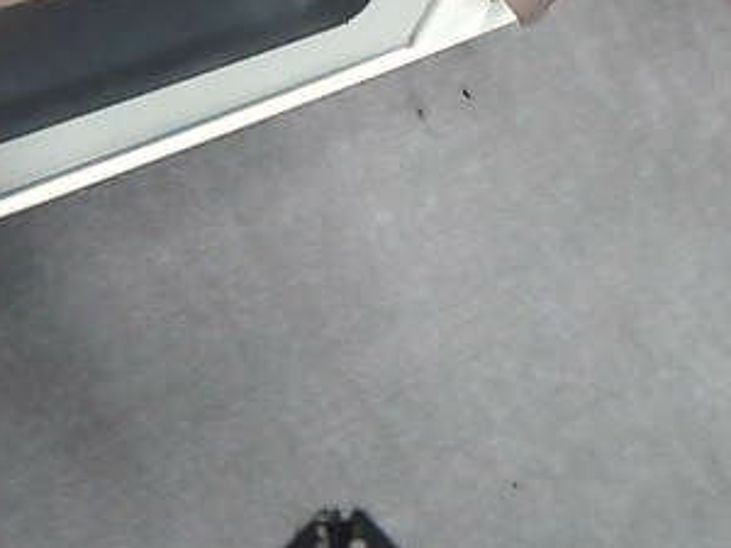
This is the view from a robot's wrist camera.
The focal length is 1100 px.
(1) Measure the straight-line distance from the point at 566,515 to the point at 481,481. In mm, please. Number only.
Solution: 35
(2) Estimate the camera's range to the point at 481,481. In mm, please. Number only.
Solution: 406
(3) dist the point at 707,415 to the point at 98,395, in mm? Number only.
Solution: 239
(4) Along the viewing direction, how far away is the point at 130,315, in mm? Number only.
Solution: 393
(5) How far off is the point at 242,122 from the point at 381,269, in mm? Number only.
Solution: 78
(6) Could you estimate how far the point at 98,395 is from the camera, in mm? Number only.
Solution: 377
(7) What distance separates the point at 242,122 from the camera, in mm? Number only.
Solution: 405
